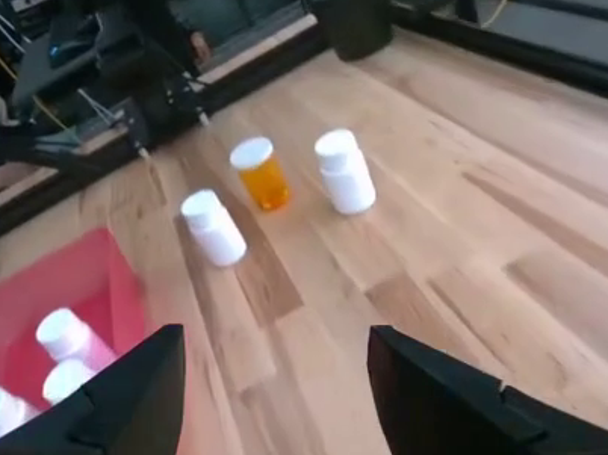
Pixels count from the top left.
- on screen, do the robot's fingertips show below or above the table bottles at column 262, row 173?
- Below.
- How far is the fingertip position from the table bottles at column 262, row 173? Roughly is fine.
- Roughly 16 inches.
